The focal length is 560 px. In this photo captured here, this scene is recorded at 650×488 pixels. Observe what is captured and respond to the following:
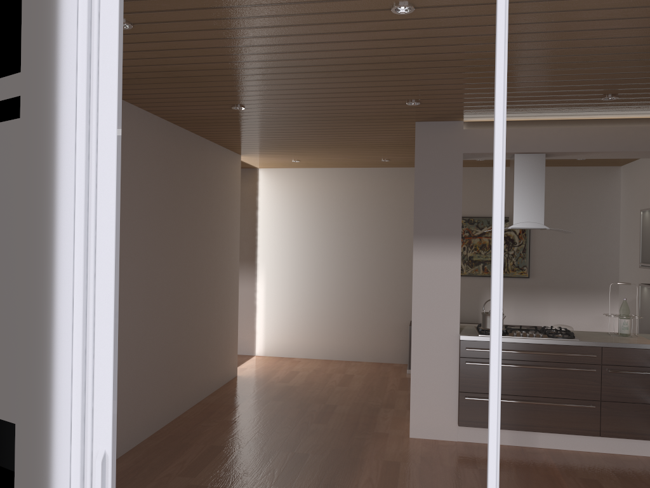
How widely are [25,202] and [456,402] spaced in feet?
13.1

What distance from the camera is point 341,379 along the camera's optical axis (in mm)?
6835

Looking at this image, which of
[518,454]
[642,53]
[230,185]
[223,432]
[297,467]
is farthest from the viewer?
[230,185]

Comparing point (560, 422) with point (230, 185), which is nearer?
point (560, 422)

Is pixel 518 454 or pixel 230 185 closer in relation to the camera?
pixel 518 454

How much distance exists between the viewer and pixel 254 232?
813 centimetres

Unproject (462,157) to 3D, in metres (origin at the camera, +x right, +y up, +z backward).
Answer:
(1.16, 0.73, -4.74)

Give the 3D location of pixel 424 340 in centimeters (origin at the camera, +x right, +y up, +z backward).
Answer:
(85, -82, -480)

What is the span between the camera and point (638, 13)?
2.49 m

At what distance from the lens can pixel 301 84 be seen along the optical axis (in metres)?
3.73

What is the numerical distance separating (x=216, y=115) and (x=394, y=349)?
4.38m

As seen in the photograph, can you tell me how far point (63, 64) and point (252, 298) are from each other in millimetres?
6691

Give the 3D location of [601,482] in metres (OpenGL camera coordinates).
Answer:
(1.95, -1.68, -3.98)

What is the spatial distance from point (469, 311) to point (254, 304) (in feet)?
9.90

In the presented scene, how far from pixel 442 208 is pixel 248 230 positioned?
398 centimetres

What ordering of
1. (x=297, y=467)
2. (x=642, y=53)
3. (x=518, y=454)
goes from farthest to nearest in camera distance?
1. (x=518, y=454)
2. (x=297, y=467)
3. (x=642, y=53)

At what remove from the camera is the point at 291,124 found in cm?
503

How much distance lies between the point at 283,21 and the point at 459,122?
2479 mm

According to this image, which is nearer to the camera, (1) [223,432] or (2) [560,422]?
(2) [560,422]

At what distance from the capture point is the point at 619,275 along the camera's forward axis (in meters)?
7.22

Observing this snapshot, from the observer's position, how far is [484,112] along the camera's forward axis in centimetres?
441

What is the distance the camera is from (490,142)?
4700mm

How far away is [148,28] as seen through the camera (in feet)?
9.11
